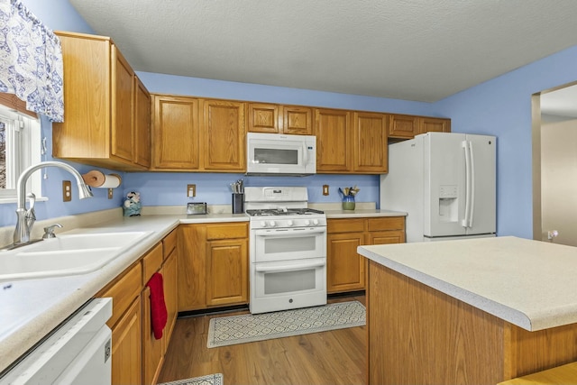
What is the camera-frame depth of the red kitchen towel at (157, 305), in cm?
143.7
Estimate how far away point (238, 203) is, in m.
2.91
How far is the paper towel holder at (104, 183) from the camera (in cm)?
183.7
